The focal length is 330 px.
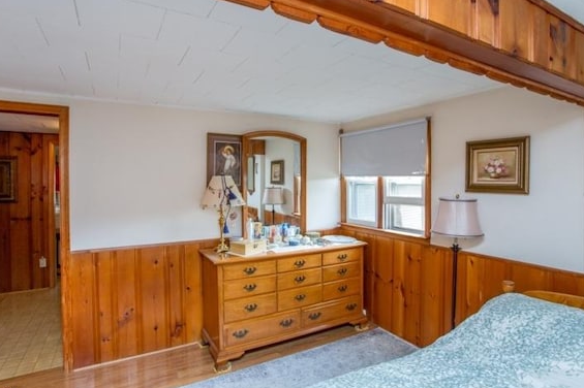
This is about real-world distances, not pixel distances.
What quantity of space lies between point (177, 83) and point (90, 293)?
186cm

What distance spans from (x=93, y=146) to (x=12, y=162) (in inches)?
100

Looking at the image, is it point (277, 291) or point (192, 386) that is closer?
point (192, 386)

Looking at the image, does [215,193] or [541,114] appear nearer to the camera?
[541,114]

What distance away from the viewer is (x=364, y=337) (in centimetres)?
322

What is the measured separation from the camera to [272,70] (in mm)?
2030

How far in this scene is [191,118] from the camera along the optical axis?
311 centimetres

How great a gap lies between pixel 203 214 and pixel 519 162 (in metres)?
2.60

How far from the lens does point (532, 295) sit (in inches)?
77.1

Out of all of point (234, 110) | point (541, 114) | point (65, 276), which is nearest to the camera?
point (541, 114)

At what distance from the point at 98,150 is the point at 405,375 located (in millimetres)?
2716

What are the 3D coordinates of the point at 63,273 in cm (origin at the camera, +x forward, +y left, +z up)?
(269, 182, -64)

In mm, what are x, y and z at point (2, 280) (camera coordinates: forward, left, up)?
(4345, 3729, -1108)

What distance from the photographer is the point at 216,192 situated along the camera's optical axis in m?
3.05

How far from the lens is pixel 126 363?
2829 mm

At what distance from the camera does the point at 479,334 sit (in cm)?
171

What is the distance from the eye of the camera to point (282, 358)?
2.87 meters

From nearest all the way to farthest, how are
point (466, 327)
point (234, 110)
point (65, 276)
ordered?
point (466, 327) → point (65, 276) → point (234, 110)

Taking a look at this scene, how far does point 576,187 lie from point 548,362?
1149 mm

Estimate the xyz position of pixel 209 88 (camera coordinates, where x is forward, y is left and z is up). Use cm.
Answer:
(244, 61, 78)

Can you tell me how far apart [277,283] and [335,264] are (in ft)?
2.07

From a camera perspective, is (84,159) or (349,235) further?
(349,235)

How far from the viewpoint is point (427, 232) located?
293cm
